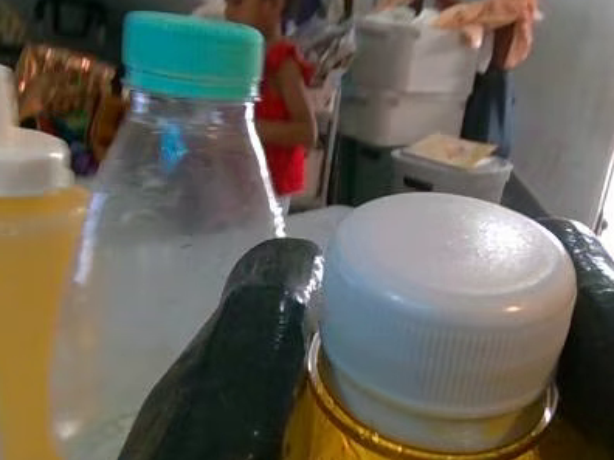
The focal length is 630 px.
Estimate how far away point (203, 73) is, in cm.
14.5
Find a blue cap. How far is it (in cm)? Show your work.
Location: (177, 54)
Endpoints: (123, 49), (261, 64)
Size in pixels = √((261 - 123)² + (64 - 49)²) = 139 px
Physical size ≈ 3.2 cm
Distance = focal length × physical size / size in pixels = 630 × 3.2 / 139 = 14.5 cm
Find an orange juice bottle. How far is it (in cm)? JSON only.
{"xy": [450, 291], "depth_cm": 6.2}
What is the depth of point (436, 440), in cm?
6.6
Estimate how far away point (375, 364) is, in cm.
6.3
